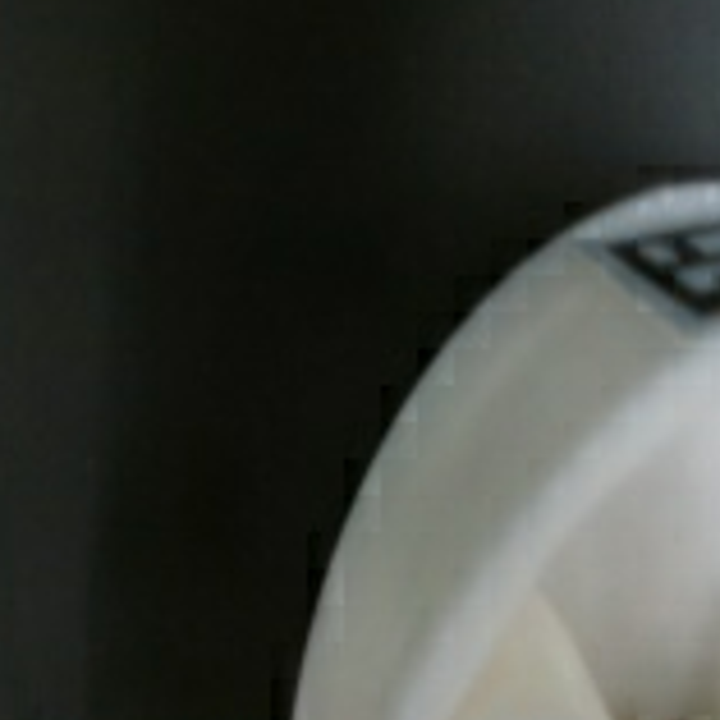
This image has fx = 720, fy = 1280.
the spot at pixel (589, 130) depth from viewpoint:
8.7 cm.
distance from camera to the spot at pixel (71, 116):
8.2 cm.
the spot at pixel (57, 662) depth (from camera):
9.1 cm.
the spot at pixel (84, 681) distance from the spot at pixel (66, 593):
0.7 cm.
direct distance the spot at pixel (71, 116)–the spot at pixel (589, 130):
6.0 cm.
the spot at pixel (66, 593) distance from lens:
9.0 cm.
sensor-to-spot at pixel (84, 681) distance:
9.2 cm.
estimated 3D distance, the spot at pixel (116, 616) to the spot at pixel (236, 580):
1.6 cm.
